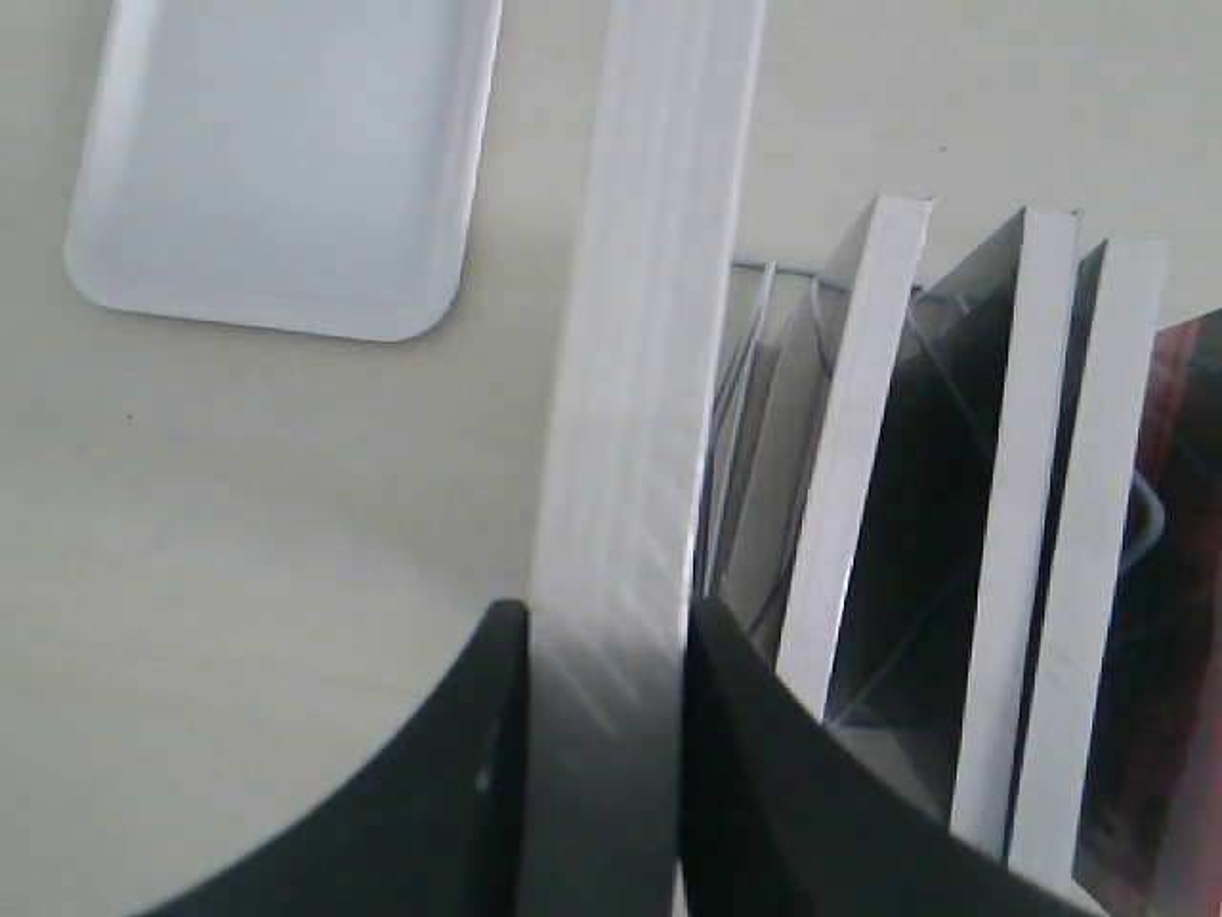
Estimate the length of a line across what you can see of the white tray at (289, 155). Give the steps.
True size: about 19.9 cm
Opposite edges: (89, 129), (476, 176)
Size in pixels = sqrt((476 - 89)^2 + (176 - 129)^2) = 390 px
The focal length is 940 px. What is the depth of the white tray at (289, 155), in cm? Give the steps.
Distance from the camera = focal length * true size / size in pixels = 940 * 19.9 / 390 = 48.0 cm
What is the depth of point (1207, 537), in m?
0.214
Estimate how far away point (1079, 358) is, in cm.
19.7
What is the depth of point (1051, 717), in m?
0.185
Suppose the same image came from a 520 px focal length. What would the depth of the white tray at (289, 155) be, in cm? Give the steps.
Distance from the camera = focal length * true size / size in pixels = 520 * 19.9 / 390 = 26.5 cm
